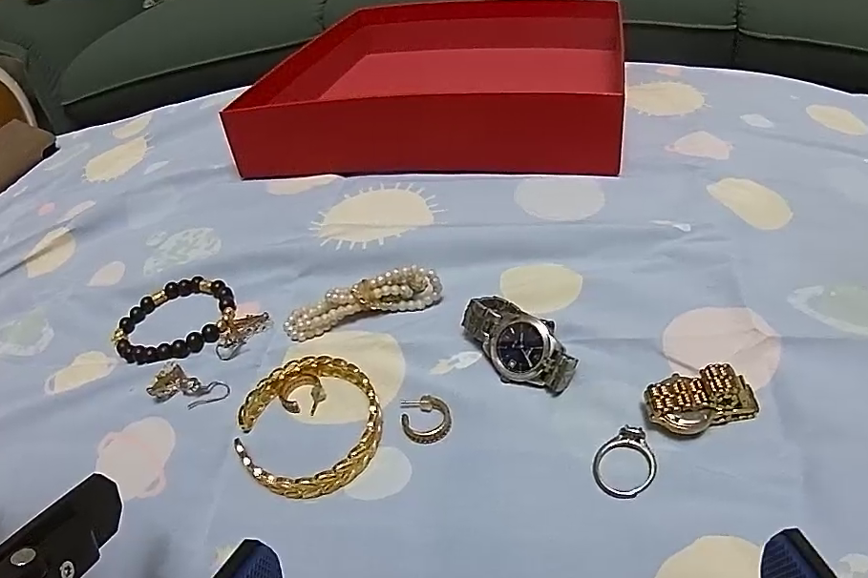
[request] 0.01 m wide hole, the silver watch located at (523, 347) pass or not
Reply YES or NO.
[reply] NO
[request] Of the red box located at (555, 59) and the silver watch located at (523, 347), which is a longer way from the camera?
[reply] The red box
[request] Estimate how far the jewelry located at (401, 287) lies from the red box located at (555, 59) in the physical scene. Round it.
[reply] 0.31 m
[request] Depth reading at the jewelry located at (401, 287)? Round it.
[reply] 0.24 m
